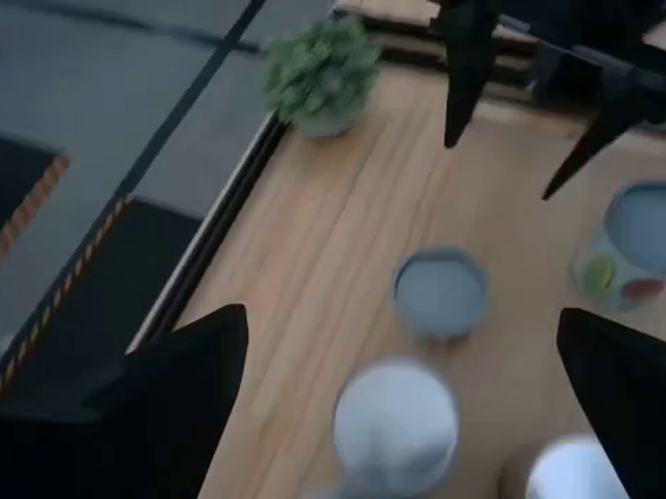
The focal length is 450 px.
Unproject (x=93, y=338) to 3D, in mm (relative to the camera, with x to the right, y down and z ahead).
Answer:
(-782, 294, 1536)

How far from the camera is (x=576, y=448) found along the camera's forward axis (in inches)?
8.21

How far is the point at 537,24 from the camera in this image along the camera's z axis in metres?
0.229

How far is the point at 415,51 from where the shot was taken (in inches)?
25.90

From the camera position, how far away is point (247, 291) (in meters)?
0.553

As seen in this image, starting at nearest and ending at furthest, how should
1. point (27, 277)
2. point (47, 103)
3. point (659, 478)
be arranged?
1. point (659, 478)
2. point (27, 277)
3. point (47, 103)

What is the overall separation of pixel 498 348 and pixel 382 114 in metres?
0.407

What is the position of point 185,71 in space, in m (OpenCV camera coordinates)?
(-0.649, -0.790, 2.049)

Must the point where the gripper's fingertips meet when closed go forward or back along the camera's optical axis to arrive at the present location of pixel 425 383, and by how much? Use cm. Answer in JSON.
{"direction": "forward", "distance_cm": 12.8}

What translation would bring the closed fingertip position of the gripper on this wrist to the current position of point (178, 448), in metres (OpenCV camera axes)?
(-0.045, 0.013, -0.032)

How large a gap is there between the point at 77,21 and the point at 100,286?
1542 millimetres

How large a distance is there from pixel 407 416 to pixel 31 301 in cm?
181.1

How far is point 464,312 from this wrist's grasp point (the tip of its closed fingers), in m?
0.195

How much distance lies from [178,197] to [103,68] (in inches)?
35.56

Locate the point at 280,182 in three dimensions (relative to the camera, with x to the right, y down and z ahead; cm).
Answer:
(-6.8, -9.0, 61.3)

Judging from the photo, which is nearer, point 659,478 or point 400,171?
point 659,478

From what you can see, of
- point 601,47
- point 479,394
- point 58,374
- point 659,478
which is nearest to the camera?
point 659,478

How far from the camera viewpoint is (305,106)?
54.4 cm

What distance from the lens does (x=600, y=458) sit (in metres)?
0.205

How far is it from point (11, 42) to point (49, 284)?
57.57 inches

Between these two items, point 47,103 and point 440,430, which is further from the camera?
point 47,103

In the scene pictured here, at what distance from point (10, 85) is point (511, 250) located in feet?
8.551

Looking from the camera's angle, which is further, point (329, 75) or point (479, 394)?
point (329, 75)

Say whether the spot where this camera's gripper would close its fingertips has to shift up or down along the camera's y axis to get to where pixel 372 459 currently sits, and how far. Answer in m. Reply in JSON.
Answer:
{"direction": "down", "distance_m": 0.088}

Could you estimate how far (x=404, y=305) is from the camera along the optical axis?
29.9 centimetres

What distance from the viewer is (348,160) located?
1.992 feet

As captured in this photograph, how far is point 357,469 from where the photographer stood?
0.744 ft
